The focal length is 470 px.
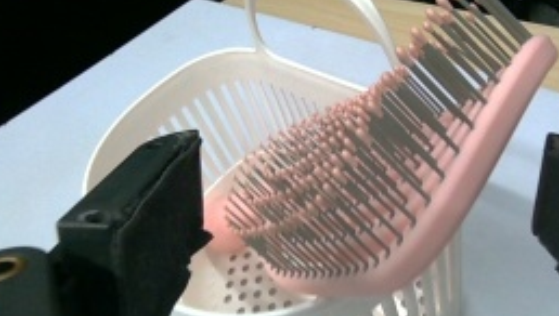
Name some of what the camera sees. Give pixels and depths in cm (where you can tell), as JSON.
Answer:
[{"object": "white slatted basket", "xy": [189, 109], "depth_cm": 25.3}, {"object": "pink hairbrush", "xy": [406, 178]}]

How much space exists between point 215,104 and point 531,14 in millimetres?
1462

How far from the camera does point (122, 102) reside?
43.7cm

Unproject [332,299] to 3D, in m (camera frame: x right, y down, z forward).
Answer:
(0.014, 0.037, 0.126)

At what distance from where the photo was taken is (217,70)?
24.7 centimetres

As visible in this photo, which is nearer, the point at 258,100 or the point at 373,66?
the point at 258,100

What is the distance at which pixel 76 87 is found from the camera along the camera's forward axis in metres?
0.481

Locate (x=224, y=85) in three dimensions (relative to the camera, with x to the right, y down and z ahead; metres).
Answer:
(-0.029, -0.039, 0.253)

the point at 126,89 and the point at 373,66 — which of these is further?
the point at 126,89

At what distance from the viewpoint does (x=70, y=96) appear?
1.554 ft

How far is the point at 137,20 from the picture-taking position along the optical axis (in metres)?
1.047

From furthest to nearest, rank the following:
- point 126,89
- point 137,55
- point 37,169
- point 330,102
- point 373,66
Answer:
1. point 137,55
2. point 126,89
3. point 37,169
4. point 373,66
5. point 330,102

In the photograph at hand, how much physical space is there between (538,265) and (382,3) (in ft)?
1.019

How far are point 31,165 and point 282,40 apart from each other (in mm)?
238

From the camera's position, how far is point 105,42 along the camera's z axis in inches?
40.37

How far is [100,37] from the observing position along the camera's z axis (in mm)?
1019

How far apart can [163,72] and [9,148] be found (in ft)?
0.485

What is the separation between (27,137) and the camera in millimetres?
444
